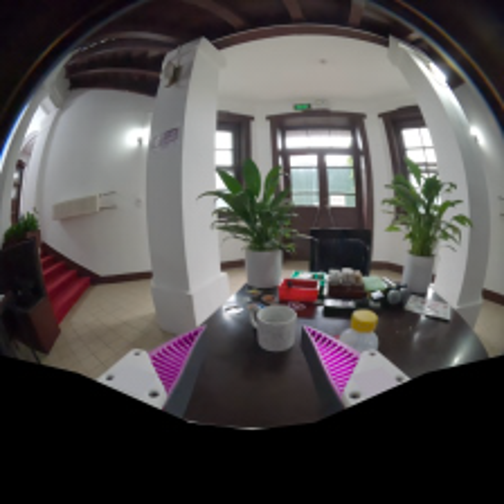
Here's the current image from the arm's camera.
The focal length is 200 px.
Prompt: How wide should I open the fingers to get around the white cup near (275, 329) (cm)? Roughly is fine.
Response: about 9 centimeters

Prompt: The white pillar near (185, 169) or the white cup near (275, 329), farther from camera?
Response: the white pillar

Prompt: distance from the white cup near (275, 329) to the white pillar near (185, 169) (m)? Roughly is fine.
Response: about 1.27 meters

